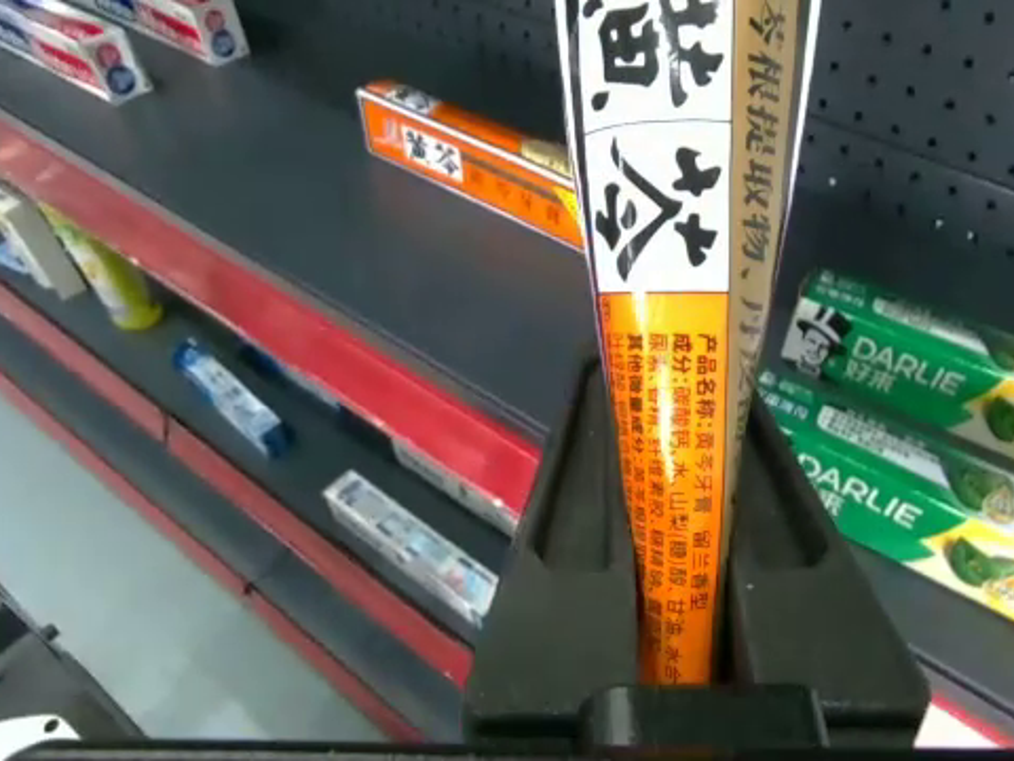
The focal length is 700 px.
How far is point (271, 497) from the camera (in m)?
0.75
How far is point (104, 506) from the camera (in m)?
1.25
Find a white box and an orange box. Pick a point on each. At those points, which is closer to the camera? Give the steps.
White box: at (15, 218), depth ≈ 84.7 cm
Orange box: at (476, 157), depth ≈ 43.1 cm
Compare the depths: 43.1 < 84.7
Answer: orange box
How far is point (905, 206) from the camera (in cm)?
44.4
